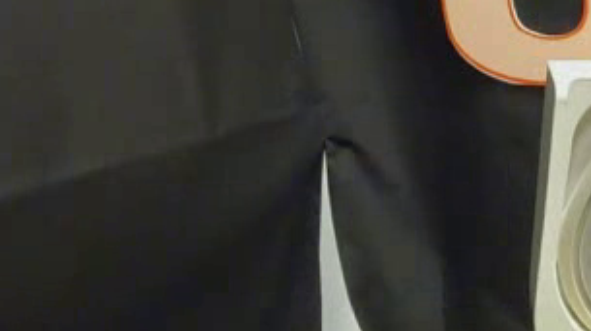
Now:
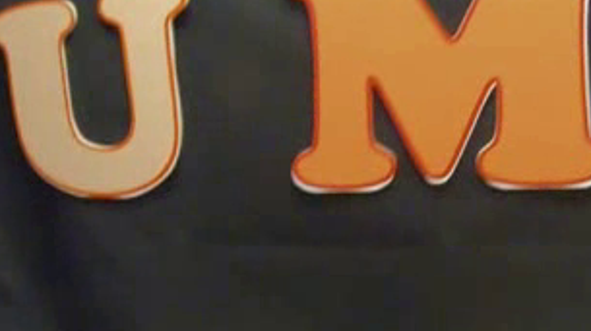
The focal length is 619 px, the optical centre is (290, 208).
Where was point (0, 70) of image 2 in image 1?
out of view
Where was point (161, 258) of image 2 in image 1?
hidden
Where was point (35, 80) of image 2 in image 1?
out of view
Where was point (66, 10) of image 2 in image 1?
out of view
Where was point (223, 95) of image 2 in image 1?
out of view
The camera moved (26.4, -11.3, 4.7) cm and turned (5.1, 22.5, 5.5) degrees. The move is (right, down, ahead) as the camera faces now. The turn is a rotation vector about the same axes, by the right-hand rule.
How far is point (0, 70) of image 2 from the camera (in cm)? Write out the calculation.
Same point in image 1: out of view, so can't triangulate
Depth by eye: about 85.5 cm
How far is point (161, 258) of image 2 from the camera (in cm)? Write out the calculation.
Same point in image 1: hidden, so can't triangulate
Depth by eye: about 81.6 cm
